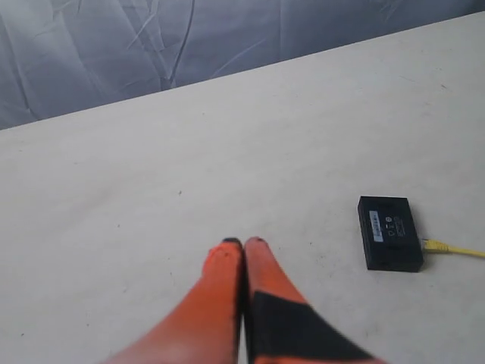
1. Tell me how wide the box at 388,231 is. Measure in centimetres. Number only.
5.7
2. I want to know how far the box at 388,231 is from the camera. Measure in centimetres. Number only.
40.5
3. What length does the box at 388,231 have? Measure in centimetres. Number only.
8.4
